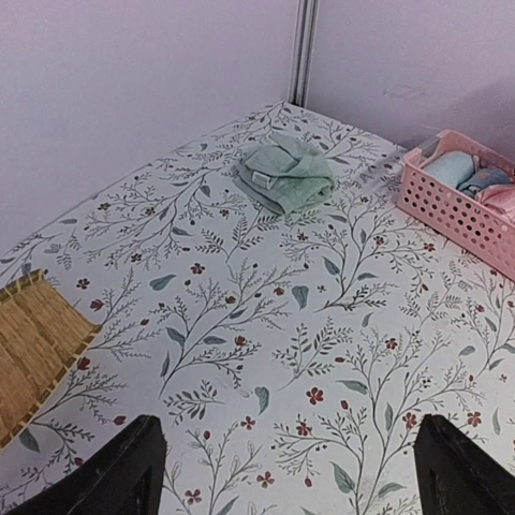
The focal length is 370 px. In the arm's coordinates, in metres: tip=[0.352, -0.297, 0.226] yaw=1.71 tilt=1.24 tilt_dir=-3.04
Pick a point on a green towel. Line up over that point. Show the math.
Green towel: pixel (287, 176)
Where the gripper would land: (262, 509)
Offset right in the picture ≈ 0.013 m
Offset up in the picture ≈ 0.396 m
Picture right, in the arm's axes = (cos(yaw), sin(yaw)) = (cos(1.71), sin(1.71)) = (-0.139, 0.990)
Picture up, in the arm's axes = (-sin(yaw), cos(yaw)) = (-0.990, -0.139)
Move = offset right × picture right + offset up × picture up = 0.013 × (-0.139, 0.990) + 0.396 × (-0.990, -0.139) = (-0.394, -0.042) m
New position = tip + move = (0.352, -0.297) + (-0.394, -0.042) = (-0.042, -0.339) m
Distance to move = √((-0.394)² + (-0.042)²) = 0.396 m
Lined up before the move (within 0.02 m)? 0.396 ≥ 0.02, so no
